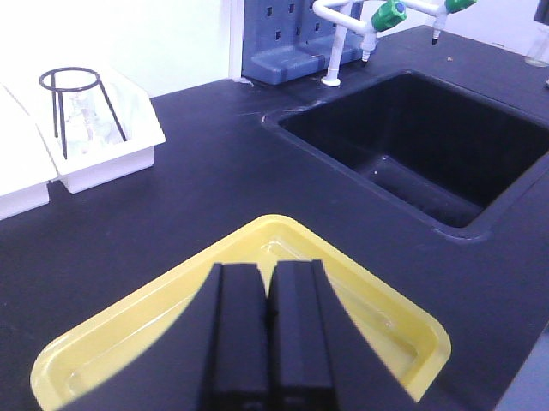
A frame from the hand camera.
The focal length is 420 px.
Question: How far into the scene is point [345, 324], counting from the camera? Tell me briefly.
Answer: It's about 9.2 cm away.

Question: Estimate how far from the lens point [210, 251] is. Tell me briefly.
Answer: Roughly 49.3 cm from the viewpoint.

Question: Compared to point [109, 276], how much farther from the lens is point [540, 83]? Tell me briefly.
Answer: It's 60.9 cm deeper.

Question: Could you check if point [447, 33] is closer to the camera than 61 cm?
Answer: no

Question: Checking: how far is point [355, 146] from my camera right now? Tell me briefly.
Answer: I'd say 108.9 cm.

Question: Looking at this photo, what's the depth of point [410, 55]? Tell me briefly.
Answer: It's roughly 118.6 cm from the lens.

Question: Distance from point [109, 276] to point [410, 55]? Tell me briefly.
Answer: They're about 102.8 cm apart.

